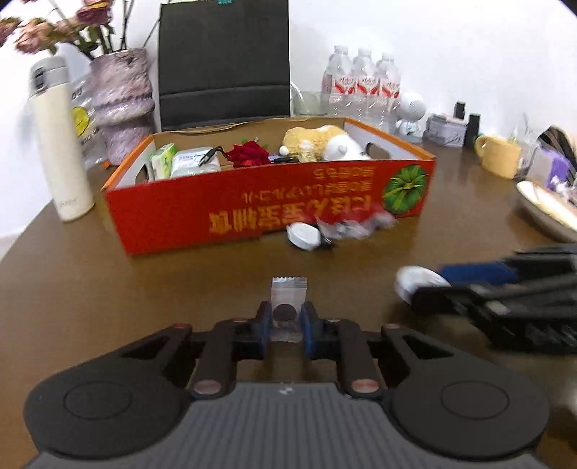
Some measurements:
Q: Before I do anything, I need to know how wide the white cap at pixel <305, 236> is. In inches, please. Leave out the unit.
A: 1.3
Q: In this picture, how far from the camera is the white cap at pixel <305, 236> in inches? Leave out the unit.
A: 9.2
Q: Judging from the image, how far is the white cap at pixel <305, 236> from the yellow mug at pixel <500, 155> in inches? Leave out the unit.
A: 21.1
